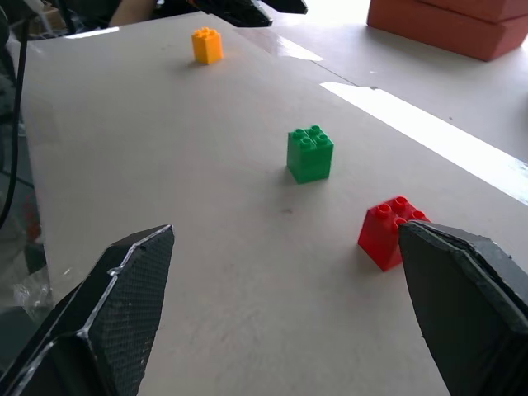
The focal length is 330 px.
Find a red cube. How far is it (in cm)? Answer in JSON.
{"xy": [389, 232], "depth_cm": 21.1}
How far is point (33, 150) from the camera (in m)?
0.351
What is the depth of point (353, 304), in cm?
20.9
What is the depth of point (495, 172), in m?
0.298
